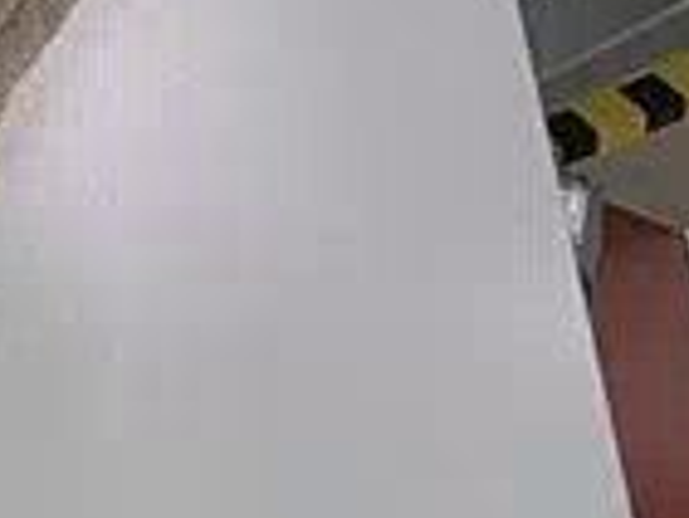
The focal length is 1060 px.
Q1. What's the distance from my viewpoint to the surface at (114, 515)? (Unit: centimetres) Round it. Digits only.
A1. 25

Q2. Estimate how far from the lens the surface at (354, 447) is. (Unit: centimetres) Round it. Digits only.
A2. 33

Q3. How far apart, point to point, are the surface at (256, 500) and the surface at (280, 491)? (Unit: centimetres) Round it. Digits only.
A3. 1

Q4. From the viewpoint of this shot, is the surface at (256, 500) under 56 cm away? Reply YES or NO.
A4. YES

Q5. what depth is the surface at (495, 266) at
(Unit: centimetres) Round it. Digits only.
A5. 42

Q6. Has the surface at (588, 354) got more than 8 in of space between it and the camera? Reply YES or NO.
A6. YES

